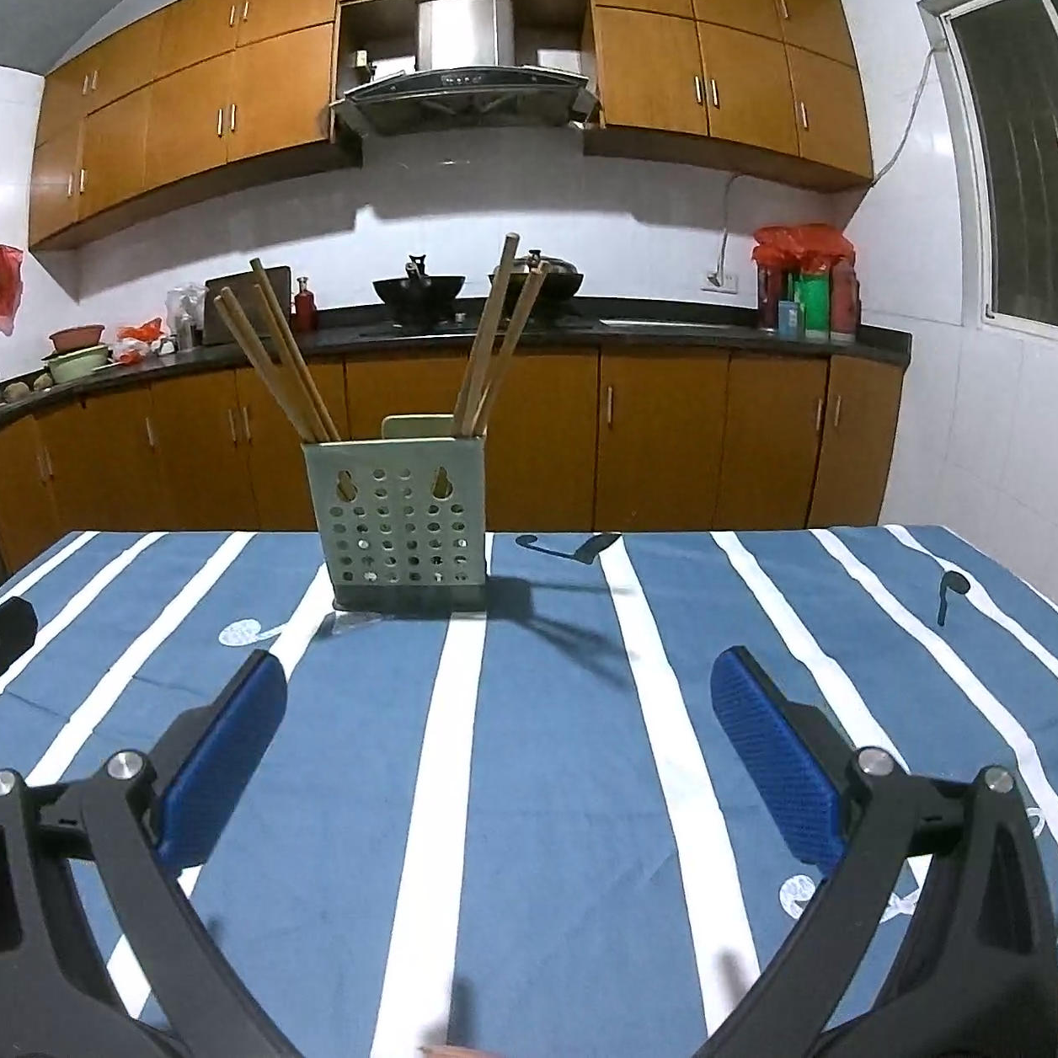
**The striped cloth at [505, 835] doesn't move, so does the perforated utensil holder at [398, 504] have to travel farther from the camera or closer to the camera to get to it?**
closer

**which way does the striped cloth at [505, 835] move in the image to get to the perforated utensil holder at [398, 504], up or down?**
up

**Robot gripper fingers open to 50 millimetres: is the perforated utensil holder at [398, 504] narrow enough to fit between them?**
No.

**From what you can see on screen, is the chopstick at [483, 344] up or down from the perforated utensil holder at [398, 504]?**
up

